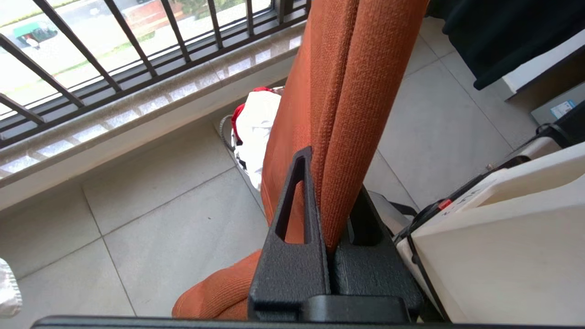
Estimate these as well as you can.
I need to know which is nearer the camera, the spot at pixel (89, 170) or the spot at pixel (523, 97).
The spot at pixel (89, 170)
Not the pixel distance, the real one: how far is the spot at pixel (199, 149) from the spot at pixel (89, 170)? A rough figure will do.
38 cm
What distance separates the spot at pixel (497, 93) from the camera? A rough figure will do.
142 cm
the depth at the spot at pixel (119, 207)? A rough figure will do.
103 cm
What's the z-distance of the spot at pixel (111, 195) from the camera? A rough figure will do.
102 cm
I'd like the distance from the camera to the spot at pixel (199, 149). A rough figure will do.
111 cm
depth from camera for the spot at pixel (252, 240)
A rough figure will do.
110 cm
